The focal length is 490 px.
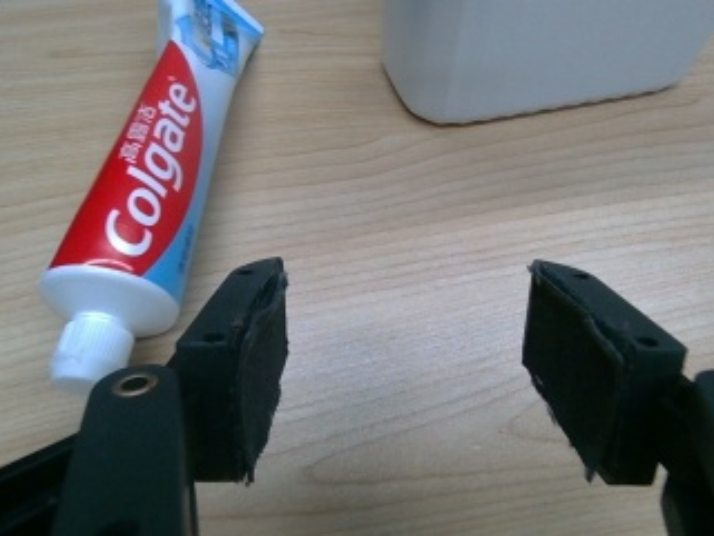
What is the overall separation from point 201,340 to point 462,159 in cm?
15.9

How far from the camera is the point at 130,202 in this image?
0.452ft

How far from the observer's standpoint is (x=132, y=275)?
129 mm

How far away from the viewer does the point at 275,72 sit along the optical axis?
0.24 meters

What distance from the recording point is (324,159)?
0.20 m

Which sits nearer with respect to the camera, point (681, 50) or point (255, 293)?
point (255, 293)

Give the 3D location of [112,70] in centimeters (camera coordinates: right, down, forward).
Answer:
(-12.0, -9.7, 23.8)

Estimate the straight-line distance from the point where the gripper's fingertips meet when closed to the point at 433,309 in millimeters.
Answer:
52

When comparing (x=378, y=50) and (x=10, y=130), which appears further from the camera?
(x=378, y=50)

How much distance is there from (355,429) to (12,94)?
22.3 centimetres

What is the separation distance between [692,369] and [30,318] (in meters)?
0.21

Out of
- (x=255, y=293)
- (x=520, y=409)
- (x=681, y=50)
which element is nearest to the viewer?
(x=255, y=293)

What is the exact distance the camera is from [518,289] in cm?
16.7

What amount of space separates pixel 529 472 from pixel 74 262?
0.14m

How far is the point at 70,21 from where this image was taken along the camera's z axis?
0.862ft

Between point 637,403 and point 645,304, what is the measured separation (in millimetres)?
110

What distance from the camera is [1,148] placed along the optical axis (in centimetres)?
20.5

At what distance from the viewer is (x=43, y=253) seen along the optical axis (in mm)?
174

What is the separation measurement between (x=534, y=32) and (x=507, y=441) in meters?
0.15

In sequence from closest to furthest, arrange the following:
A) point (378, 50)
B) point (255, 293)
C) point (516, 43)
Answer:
point (255, 293)
point (516, 43)
point (378, 50)

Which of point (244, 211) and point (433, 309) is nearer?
point (433, 309)

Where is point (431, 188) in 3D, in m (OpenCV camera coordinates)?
(0.030, -0.032, 0.194)

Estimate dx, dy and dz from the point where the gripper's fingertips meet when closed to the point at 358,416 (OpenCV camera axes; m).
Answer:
(-0.010, 0.036, 0.028)

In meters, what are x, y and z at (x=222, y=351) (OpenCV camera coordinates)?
(-0.019, 0.012, 0.070)

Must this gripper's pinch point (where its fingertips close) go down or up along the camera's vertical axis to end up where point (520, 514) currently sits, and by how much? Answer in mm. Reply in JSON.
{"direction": "down", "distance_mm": 58}

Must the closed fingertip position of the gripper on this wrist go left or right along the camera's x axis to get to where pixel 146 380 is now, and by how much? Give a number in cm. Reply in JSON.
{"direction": "left", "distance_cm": 4.0}

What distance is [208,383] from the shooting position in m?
0.07
